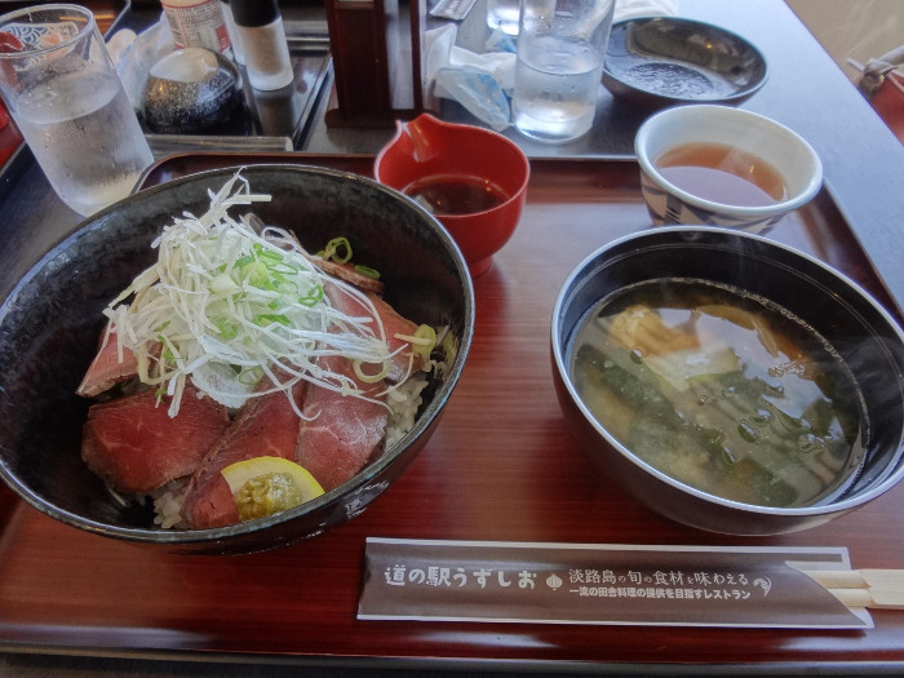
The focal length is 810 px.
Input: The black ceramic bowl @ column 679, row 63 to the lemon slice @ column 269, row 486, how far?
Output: 35 centimetres
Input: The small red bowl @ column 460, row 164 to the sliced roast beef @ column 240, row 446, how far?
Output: 17 centimetres
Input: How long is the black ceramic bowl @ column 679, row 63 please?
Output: 9 centimetres
